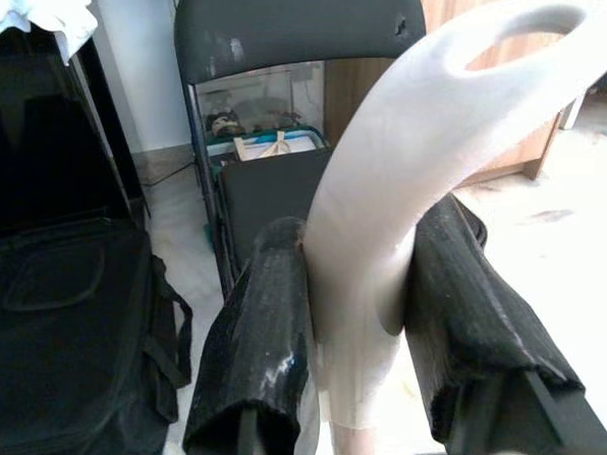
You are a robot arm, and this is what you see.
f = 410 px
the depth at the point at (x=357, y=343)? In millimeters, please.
84 mm or so.
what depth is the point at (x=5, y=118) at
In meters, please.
It's roughly 0.832 m from the lens.
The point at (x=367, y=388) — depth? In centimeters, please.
Roughly 9.3 cm from the viewpoint.
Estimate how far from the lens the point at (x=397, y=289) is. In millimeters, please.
The point at (x=397, y=289) sits about 75 mm away.
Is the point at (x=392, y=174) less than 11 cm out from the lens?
Yes
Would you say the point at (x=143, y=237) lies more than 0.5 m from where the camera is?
Yes
